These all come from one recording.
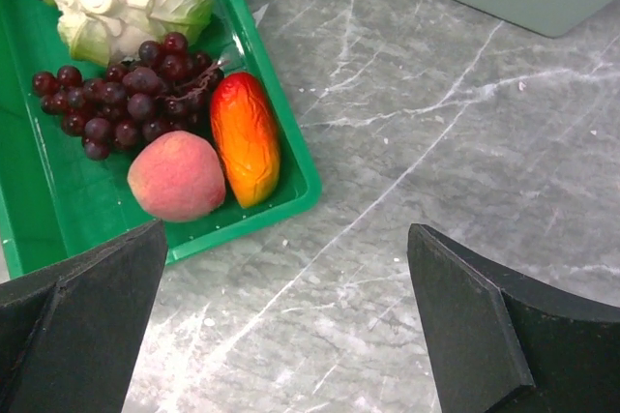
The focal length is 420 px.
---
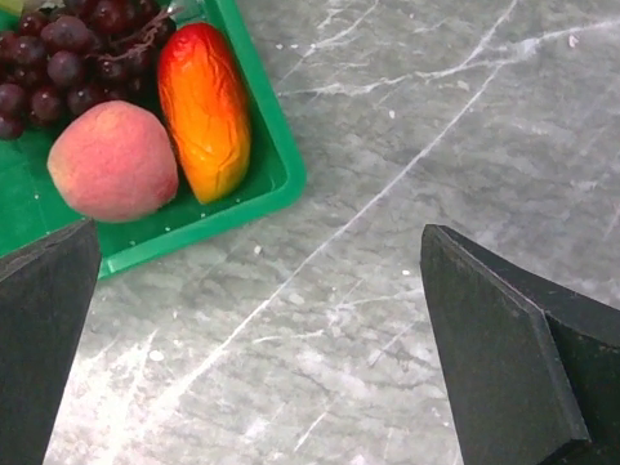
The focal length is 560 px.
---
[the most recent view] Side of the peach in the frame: left.
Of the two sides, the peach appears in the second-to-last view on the left.
